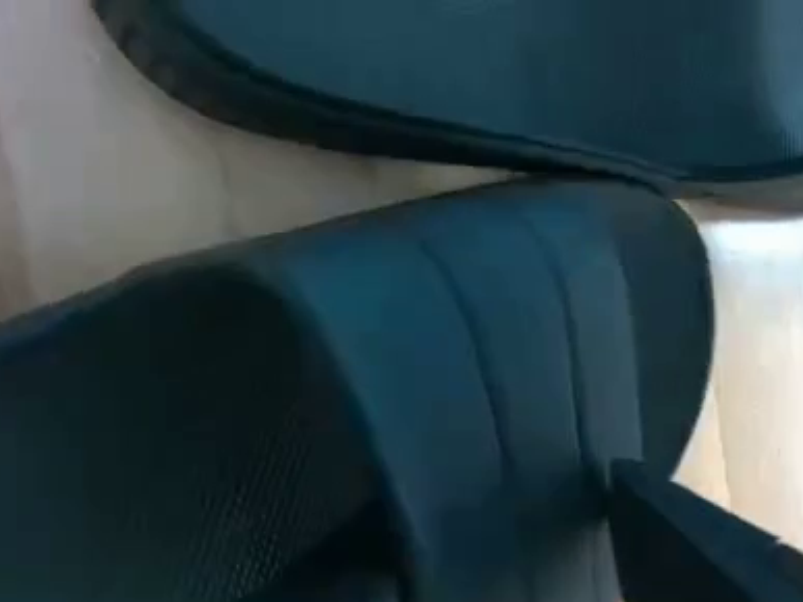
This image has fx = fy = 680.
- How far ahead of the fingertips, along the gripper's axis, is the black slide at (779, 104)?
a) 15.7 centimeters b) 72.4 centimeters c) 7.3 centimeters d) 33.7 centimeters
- c)
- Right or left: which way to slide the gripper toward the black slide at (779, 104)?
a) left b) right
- b)
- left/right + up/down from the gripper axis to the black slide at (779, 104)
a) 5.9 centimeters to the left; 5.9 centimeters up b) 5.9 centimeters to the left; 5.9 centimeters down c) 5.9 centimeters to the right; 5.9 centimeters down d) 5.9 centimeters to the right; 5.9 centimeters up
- d)
